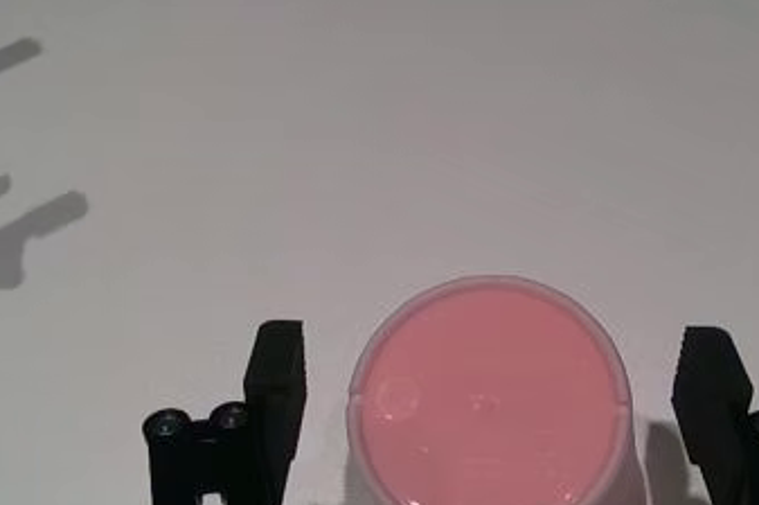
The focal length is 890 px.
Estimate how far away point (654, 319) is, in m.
0.253
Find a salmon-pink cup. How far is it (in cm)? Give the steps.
Location: (489, 404)
Edges: (350, 400), (629, 405)
Apparent size = √((629 - 350)² + (405 - 400)²) = 279 px
Physical size ≈ 5.1 cm
Distance from the camera = focal length × physical size / apparent size = 890 × 5.1 / 279 = 16.3 cm
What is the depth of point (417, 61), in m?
0.308
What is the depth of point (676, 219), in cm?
26.7
